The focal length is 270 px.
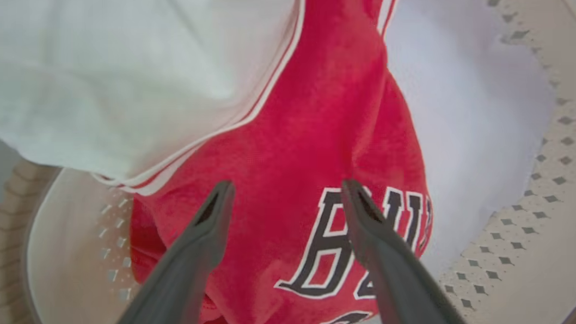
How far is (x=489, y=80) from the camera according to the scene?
17.5 cm

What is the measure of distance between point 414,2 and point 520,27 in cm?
6.1

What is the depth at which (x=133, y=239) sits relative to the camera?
157 millimetres

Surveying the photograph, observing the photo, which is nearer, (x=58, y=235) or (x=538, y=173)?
(x=58, y=235)

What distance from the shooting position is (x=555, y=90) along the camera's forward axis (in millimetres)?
151

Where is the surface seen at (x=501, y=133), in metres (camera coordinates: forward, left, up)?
(0.175, -0.142, 0.019)

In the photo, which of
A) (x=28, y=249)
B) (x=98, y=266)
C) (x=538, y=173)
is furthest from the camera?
(x=538, y=173)

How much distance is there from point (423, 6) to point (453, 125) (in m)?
0.08

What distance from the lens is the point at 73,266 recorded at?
12.7 cm

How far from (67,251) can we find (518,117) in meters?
0.27

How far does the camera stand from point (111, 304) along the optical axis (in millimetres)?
138

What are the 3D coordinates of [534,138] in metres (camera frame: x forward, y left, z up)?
(0.165, -0.156, 0.015)

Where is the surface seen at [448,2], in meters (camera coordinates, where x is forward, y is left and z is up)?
(0.165, -0.101, 0.100)

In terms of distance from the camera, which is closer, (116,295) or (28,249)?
(28,249)

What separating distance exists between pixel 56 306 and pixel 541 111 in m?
0.28

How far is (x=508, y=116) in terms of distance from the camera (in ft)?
0.57

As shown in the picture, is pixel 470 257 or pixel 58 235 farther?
pixel 470 257

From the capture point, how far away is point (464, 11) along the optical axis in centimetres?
16.4

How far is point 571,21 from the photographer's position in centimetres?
12.5

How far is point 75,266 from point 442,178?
0.23m

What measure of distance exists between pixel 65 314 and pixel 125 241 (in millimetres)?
48

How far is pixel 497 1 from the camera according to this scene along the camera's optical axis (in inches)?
5.79

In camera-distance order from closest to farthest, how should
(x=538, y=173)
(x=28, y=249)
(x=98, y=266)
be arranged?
(x=28, y=249) → (x=98, y=266) → (x=538, y=173)
